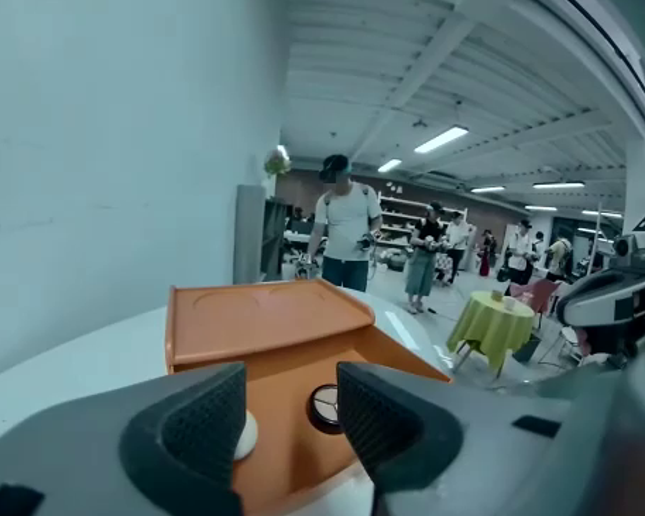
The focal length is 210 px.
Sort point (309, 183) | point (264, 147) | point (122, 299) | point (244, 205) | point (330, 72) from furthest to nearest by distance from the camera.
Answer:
point (309, 183) → point (330, 72) → point (264, 147) → point (244, 205) → point (122, 299)

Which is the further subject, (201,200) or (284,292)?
(201,200)

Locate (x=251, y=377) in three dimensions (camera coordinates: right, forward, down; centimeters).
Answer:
(-7.4, 20.6, 13.1)

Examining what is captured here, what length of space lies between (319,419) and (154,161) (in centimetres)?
53.4

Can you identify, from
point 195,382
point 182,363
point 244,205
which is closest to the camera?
point 195,382

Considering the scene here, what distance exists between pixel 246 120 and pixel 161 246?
0.740m

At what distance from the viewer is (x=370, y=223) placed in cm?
146.1

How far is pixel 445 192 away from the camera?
4.404 meters

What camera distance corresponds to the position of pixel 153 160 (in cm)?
34.3

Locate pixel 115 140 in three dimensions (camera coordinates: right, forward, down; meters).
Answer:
(-0.345, 0.233, -0.205)

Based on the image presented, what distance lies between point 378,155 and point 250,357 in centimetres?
489.8

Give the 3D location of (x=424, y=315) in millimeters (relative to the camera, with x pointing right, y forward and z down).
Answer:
(1386, 2757, 766)

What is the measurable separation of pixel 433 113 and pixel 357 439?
3.521 meters

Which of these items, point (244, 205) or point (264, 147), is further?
point (264, 147)

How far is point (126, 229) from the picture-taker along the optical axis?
30.4 centimetres

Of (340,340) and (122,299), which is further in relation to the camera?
(122,299)

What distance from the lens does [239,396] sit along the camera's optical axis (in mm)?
89

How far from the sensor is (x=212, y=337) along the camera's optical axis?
0.595ft

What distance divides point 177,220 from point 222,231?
316mm

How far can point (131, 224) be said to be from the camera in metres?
0.317

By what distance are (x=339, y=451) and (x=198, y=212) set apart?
0.664 m

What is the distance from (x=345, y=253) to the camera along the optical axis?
1504 millimetres

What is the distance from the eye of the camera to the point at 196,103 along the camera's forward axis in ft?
1.470
